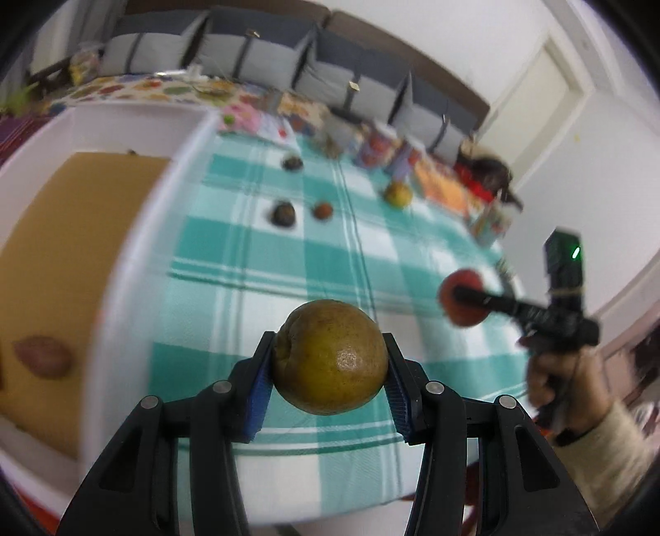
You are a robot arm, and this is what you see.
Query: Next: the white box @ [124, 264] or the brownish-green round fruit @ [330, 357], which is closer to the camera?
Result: the brownish-green round fruit
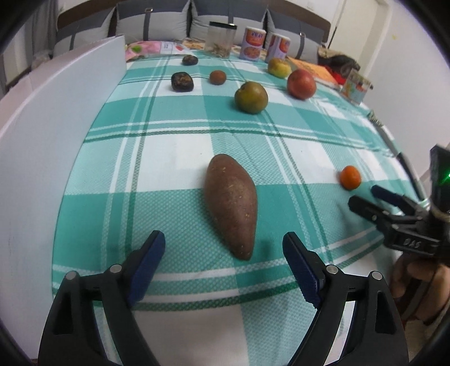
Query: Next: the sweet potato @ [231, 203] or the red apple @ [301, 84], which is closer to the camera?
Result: the sweet potato
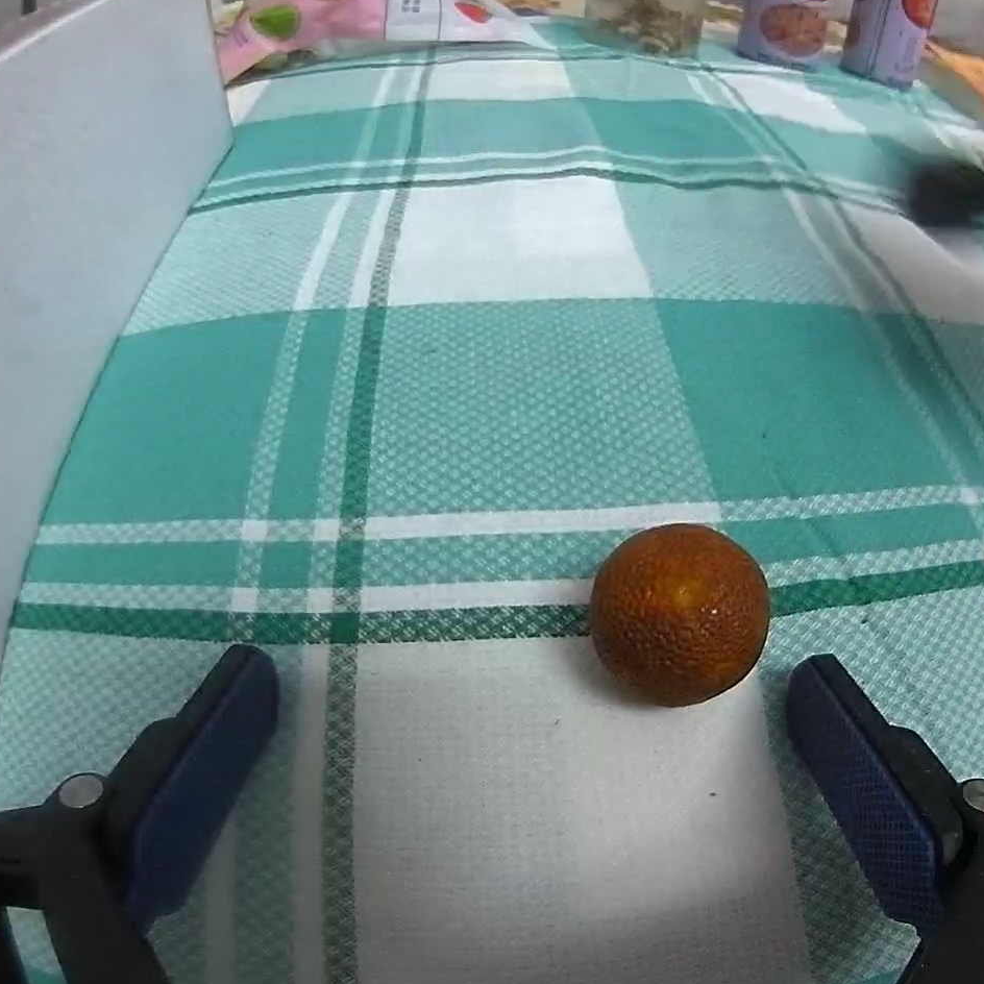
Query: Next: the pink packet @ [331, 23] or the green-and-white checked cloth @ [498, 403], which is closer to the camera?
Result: the green-and-white checked cloth
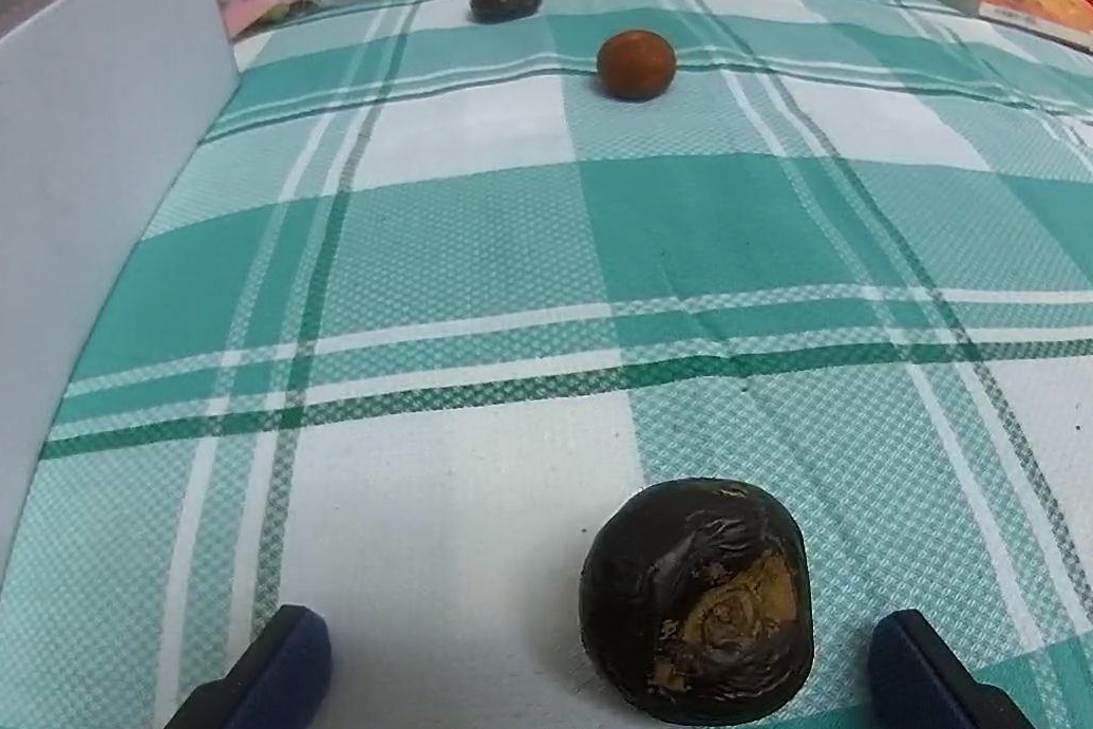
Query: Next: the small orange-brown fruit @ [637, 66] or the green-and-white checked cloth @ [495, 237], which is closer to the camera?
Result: the green-and-white checked cloth
